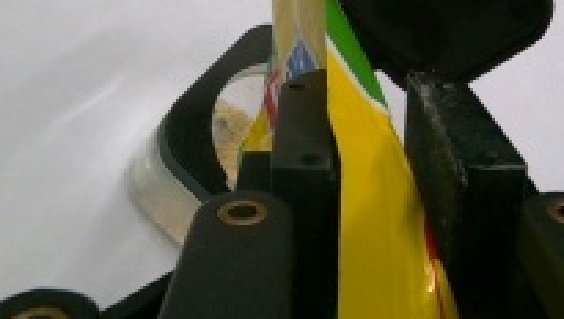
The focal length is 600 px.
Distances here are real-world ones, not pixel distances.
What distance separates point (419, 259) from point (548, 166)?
343 millimetres

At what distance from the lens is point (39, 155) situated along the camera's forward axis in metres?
0.265

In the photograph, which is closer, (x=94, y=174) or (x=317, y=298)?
(x=317, y=298)

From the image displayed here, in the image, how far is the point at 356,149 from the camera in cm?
9.4

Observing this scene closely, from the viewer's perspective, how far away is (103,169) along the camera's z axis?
27.5 centimetres

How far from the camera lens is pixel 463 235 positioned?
0.268ft

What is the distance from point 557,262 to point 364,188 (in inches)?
1.18

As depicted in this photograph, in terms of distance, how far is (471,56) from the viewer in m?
0.212

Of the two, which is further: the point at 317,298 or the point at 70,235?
the point at 70,235

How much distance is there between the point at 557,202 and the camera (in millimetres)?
77

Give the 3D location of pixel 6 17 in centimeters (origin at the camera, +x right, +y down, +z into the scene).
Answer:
(-12.5, -6.5, 27.2)

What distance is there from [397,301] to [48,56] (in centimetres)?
24.1

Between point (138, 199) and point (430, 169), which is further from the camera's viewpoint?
point (138, 199)

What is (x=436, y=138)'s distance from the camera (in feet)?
0.295

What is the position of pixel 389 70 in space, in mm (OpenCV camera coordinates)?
(43, -36, 237)

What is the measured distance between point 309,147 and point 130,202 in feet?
0.665

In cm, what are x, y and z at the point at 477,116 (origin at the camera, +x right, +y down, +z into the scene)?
(3.1, -0.7, 9.2)

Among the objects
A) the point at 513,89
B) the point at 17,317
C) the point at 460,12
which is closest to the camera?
the point at 17,317

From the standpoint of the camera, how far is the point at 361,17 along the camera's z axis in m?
0.226

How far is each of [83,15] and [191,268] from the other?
0.250m

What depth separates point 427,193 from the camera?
3.65 inches

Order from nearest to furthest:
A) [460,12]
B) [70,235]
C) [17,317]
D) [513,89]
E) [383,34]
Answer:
[17,317] < [460,12] < [383,34] < [70,235] < [513,89]

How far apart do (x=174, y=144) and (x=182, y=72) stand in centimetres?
10.1
